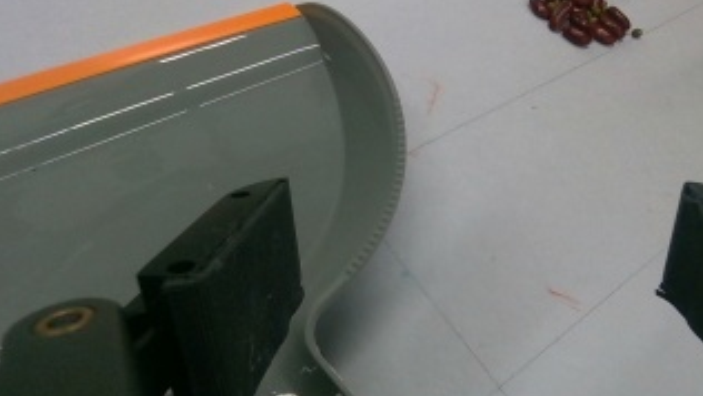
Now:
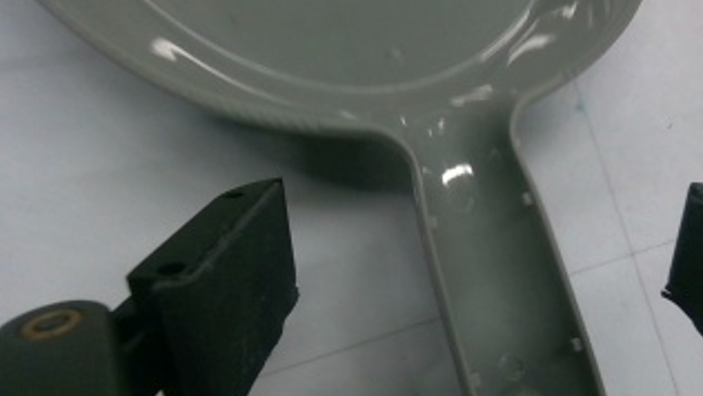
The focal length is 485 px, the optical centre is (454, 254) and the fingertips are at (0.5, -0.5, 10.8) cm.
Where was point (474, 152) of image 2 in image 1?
[289, 372]
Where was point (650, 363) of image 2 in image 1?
out of view
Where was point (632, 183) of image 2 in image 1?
[477, 321]
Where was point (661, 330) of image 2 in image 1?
out of view
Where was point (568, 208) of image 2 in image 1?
[423, 367]
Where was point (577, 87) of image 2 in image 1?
[397, 257]
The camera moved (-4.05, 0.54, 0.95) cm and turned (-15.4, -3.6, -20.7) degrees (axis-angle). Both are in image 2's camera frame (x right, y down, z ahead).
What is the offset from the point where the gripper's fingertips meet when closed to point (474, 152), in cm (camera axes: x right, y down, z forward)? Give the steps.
Same point in image 1: (289, 372)
Lens distortion: small
Without the rotation = (289, 372) rotated by (15.4, 3.6, 20.7) degrees = (317, 183)
Shift in x = 317 - 474 = -157 px
Pixels from centre = 317 - 454 = -137 px
Depth = (focal length * move right - pixels from centre * move ahead) / shift = (485 * (-4.05) - (-137) * 0.95) / (-157) = (-1964.25 - (-130.15)) / (-157) = -1834.1 / (-157) = 11.7 cm
Right of the camera = (x - centre x) * depth / focal length = (474 - 454) * 11.7 / 485 = 0.5 cm
Down from the camera = (y - centre y) * depth / focal length = (152 - 254) * 11.7 / 485 = -2.5 cm
Offset = (right, down, depth) - fingertips = (0.5, -2.5, 11.7) - (0.5, -0.5, 10.8) = (0.0, -2.0, 0.9) cm
Between the fingers? maybe
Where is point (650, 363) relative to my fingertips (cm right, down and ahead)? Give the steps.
Same point in image 1: out of view, so can't triangulate
Depth: about 14.9 cm
Right of the camera = (x - centre x) * depth / focal length = (650 - 454) * 14.9 / 485 = 6.0 cm
Down from the camera = (y - centre y) * depth / focal length = (363 - 254) * 14.9 / 485 = 3.3 cm
Offset = (right, down, depth) - fingertips = (6.0, 3.3, 14.9) - (0.5, -0.5, 10.8) = (5.5, 3.8, 4.1) cm
Between the fingers? no
